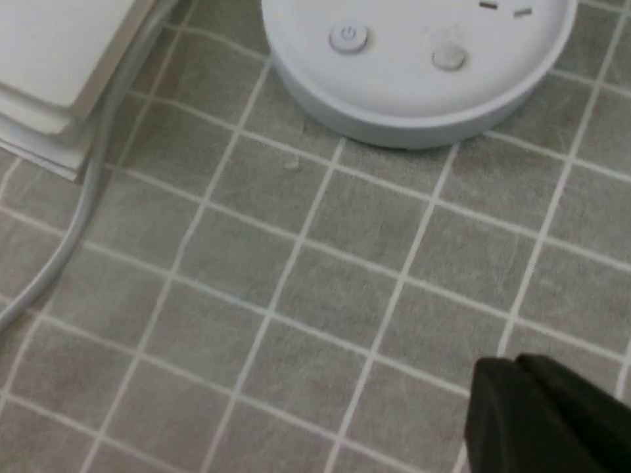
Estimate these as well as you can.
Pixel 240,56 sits 11.2in from the camera.
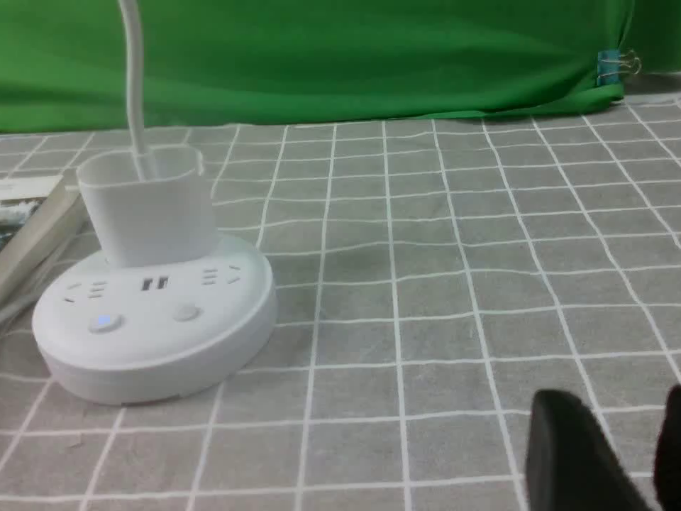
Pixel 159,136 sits 25.0in from the camera.
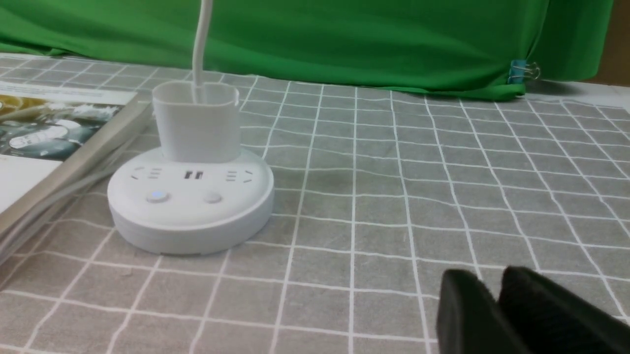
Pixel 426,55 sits 24.1in from the camera.
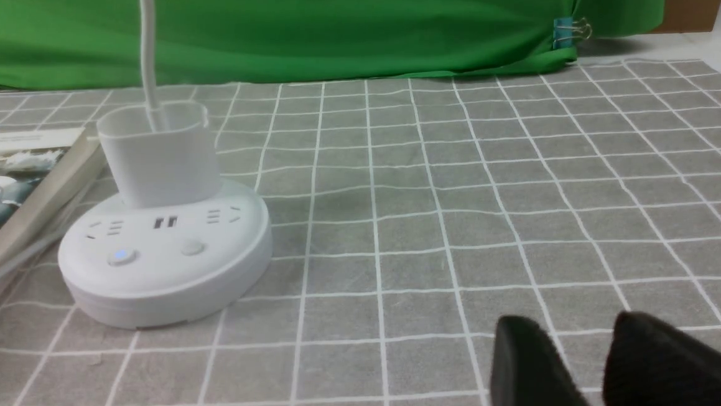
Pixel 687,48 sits 26.3in from the camera.
